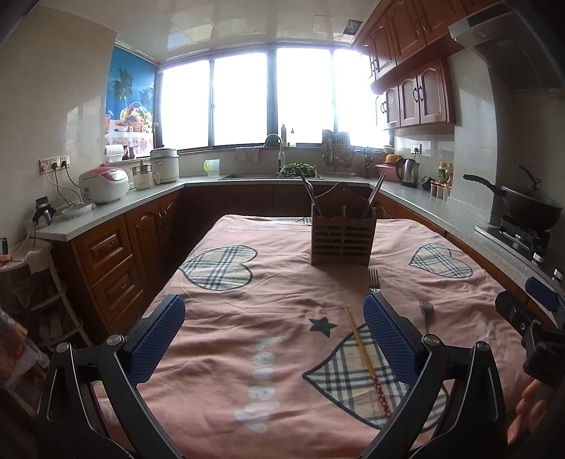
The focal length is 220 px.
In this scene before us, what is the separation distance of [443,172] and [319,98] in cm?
145.9

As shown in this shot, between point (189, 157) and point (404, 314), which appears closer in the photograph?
point (404, 314)

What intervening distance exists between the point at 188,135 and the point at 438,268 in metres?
2.51

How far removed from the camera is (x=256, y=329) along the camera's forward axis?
29.9 centimetres

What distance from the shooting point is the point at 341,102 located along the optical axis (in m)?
1.93

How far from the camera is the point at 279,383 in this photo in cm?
21.2

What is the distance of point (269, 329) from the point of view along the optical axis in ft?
0.98

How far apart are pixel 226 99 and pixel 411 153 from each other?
195.8cm

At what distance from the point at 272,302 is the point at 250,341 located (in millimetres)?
95

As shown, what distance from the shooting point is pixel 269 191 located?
1.56 m

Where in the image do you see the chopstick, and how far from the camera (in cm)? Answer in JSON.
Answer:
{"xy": [364, 357], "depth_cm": 24.0}

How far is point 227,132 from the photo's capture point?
214.9 centimetres

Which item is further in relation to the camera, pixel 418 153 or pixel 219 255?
pixel 418 153

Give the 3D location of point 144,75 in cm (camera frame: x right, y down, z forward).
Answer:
(-139.1, -170.4, 160.1)

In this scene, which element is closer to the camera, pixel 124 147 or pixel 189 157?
pixel 124 147

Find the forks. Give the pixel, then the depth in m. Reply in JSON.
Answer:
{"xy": [373, 277], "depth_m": 0.425}

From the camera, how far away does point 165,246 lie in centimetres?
138.1

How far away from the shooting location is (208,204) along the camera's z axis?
1630 millimetres

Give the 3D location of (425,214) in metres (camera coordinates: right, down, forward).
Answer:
(0.652, -0.072, 0.756)
